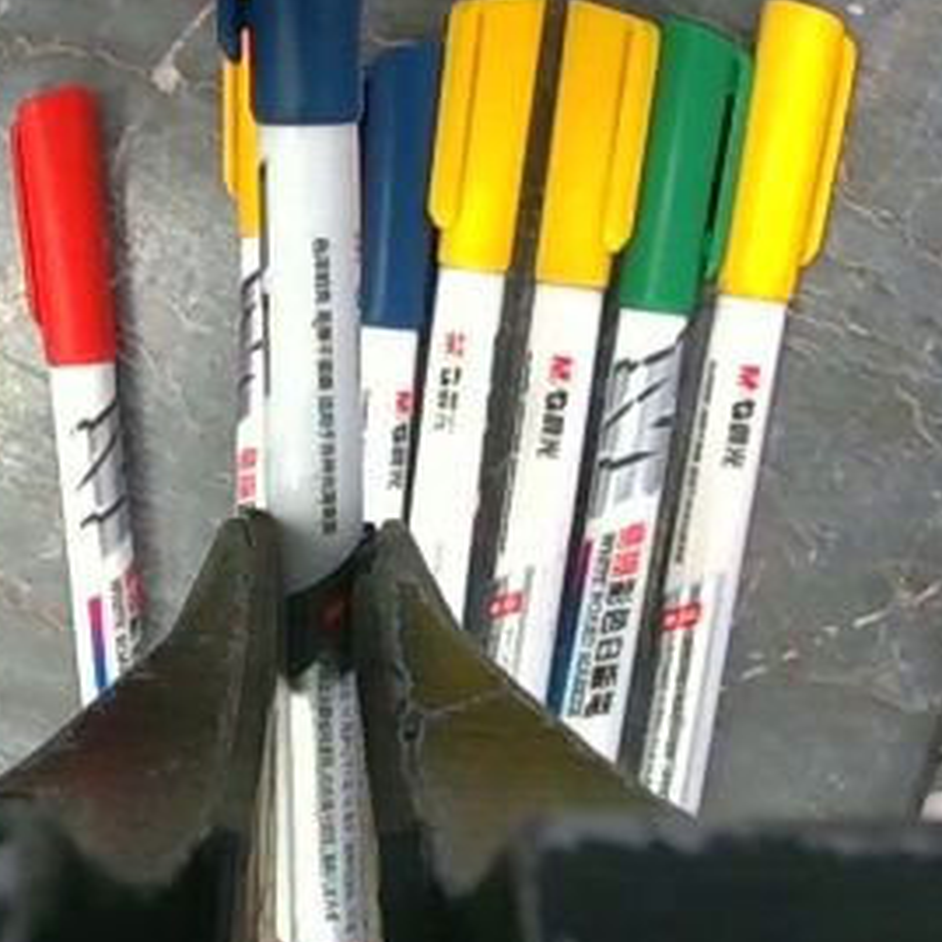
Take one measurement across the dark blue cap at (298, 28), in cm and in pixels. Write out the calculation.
Real size ≈ 1.0 cm
Edges: (250, 28), (358, 28)
Size in the image = 358 - 250 = 108 px
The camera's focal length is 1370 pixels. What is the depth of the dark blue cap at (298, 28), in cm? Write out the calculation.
Depth = focal length · real size / size in the image = 1370 · 1.0 / 108 = 12.7 cm
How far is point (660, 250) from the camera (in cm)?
19.4
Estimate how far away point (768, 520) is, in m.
0.207
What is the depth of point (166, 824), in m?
0.072
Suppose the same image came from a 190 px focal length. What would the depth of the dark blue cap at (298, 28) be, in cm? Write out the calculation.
Depth = focal length · real size / size in the image = 190 · 1.0 / 108 = 1.8 cm
